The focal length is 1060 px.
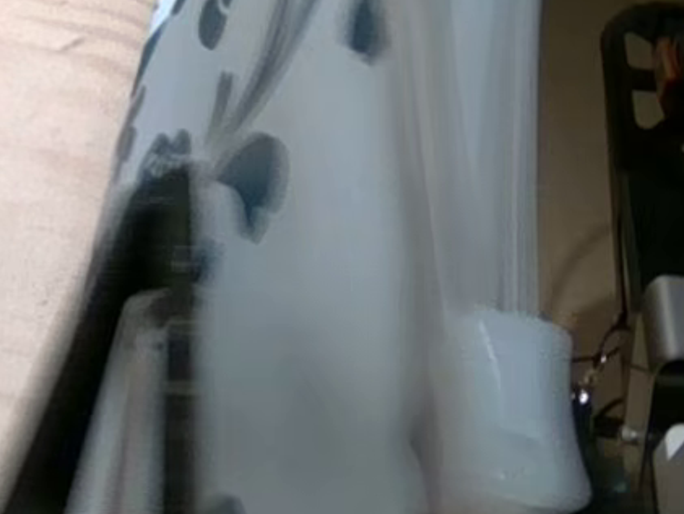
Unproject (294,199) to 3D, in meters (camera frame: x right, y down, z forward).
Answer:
(-0.004, -0.005, 0.084)

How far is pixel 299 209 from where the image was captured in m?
0.084

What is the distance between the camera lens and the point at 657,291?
58.3 centimetres

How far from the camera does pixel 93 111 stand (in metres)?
0.360

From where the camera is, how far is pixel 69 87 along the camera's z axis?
365 mm

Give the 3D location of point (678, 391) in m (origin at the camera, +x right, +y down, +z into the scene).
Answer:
(0.165, 0.066, 0.556)

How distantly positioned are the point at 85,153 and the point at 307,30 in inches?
10.71

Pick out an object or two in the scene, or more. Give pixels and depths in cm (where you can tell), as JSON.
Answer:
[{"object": "bag", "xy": [319, 124], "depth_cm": 8.5}, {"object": "small white block", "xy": [509, 417]}]

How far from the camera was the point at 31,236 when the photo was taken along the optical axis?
1.071ft

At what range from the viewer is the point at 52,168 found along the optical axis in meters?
0.344

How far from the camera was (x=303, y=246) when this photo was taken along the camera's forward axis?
0.082m

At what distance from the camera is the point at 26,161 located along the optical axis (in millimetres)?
343
